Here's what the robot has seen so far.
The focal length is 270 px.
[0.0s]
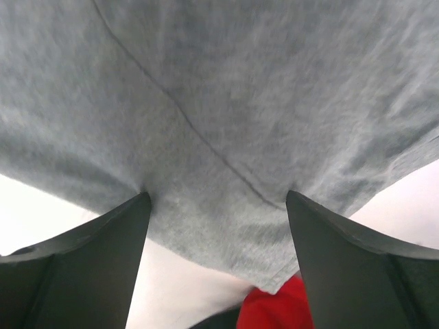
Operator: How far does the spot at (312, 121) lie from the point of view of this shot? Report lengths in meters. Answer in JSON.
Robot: {"estimate_m": 0.14}
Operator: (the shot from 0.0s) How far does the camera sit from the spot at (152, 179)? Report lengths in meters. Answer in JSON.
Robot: {"estimate_m": 0.14}
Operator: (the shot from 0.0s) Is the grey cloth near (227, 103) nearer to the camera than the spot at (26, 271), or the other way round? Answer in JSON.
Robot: {"estimate": "spot at (26, 271)"}
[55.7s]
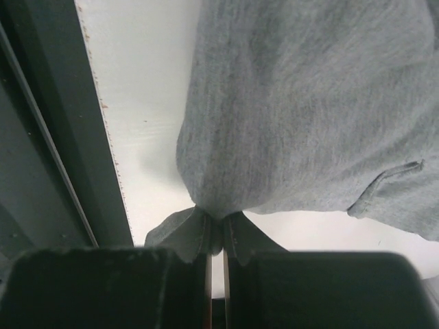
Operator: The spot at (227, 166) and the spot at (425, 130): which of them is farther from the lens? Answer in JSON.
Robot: {"estimate": "spot at (425, 130)"}
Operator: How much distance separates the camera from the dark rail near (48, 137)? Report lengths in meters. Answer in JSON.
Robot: {"estimate_m": 0.15}
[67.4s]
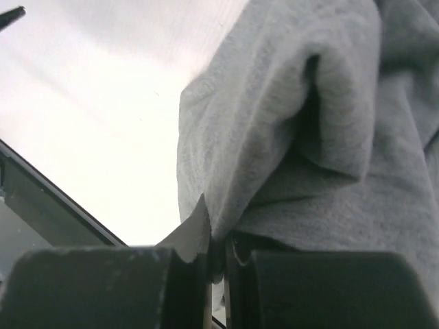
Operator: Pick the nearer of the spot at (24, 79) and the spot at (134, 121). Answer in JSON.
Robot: {"estimate": "spot at (134, 121)"}
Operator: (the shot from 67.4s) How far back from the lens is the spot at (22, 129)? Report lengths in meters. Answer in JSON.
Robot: {"estimate_m": 0.45}
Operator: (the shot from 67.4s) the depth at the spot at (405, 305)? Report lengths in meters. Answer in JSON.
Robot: {"estimate_m": 0.03}
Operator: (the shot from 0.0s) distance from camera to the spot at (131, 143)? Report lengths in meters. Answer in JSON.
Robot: {"estimate_m": 0.12}
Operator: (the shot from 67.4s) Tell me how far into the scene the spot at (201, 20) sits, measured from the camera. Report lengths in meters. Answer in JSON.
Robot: {"estimate_m": 0.25}
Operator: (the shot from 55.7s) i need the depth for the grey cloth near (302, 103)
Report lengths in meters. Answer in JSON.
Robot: {"estimate_m": 0.17}
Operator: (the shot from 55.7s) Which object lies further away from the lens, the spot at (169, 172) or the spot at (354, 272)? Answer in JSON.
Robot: {"estimate": "spot at (169, 172)"}
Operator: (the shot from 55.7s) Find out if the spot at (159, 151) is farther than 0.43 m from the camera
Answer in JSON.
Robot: {"estimate": false}
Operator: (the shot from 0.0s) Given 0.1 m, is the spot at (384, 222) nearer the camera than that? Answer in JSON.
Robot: {"estimate": false}
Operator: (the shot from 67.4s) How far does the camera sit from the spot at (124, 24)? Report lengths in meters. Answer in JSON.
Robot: {"estimate_m": 0.29}
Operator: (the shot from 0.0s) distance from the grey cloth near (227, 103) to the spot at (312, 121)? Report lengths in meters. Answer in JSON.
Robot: {"estimate_m": 0.05}
